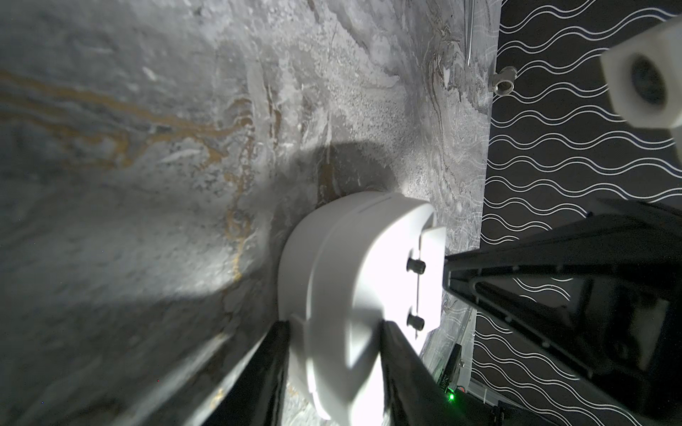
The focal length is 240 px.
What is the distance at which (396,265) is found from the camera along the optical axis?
97mm

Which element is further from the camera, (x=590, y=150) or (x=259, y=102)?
(x=590, y=150)

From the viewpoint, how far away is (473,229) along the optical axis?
0.44 m

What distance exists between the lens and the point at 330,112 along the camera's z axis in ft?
0.35

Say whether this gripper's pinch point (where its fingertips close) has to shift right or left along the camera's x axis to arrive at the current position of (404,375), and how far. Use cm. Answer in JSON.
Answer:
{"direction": "right", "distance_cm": 1.9}

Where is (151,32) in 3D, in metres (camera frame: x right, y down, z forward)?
(-0.044, -0.038, 0.057)

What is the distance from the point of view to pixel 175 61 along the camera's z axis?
61 mm

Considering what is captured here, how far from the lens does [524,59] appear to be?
1.509ft

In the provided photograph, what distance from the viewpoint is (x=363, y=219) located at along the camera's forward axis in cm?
9.4

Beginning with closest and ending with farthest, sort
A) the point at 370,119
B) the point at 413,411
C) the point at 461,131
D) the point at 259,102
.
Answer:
1. the point at 413,411
2. the point at 259,102
3. the point at 370,119
4. the point at 461,131

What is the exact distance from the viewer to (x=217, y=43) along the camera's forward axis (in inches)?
2.69

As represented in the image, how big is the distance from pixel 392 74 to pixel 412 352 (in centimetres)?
13.6

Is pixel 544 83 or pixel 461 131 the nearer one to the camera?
pixel 461 131

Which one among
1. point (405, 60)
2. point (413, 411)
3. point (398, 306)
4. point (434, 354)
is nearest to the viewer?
point (413, 411)

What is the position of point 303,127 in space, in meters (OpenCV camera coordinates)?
(-0.013, -0.028, 0.096)

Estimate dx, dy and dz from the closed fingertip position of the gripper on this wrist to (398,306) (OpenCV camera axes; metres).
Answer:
(0.027, -0.009, 0.006)

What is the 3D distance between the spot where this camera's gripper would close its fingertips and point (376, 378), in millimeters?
21

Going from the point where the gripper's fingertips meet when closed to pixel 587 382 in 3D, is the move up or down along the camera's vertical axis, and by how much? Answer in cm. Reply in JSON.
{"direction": "down", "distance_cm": 3.4}

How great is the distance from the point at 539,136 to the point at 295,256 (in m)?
0.58

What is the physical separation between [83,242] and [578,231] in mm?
182

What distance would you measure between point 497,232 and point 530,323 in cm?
49.3

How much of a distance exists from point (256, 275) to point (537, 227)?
613 mm

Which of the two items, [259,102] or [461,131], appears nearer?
[259,102]

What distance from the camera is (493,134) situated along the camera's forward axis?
0.51 metres

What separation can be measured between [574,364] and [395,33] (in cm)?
19.5

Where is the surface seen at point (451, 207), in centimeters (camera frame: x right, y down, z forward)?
(13.8, 0.6, 28.4)

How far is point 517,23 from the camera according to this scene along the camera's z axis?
45.6cm
